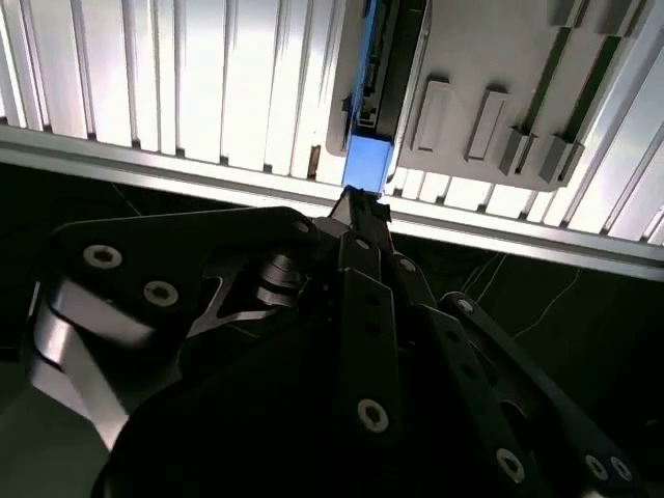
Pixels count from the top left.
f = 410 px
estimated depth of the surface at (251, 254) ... 10 cm
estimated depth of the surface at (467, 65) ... 31 cm
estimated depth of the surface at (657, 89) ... 32 cm
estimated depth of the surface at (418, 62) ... 18 cm
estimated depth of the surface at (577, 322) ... 150 cm
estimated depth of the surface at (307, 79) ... 33 cm
